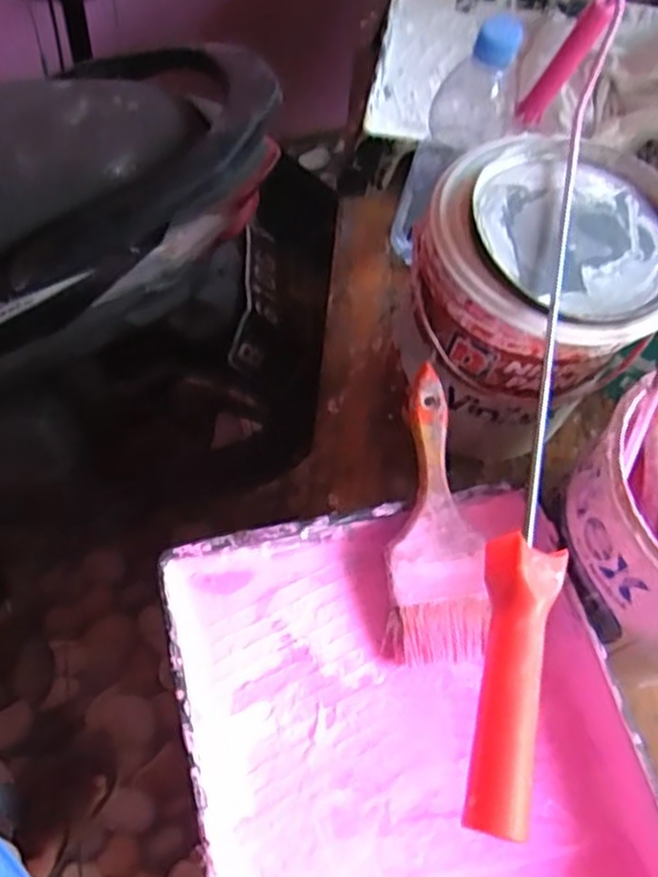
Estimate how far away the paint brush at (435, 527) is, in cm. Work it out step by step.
Opposite edges: (427, 363), (439, 662)
Real span parallel to the image plane: about 21.1 cm
Span in the image = sqrt((439 - 427)^2 + (662 - 363)^2) = 299 px
Focal length: about 730 px
Distance = focal length * real span / span in the image = 730 * 21.1 / 299 = 51.5 cm
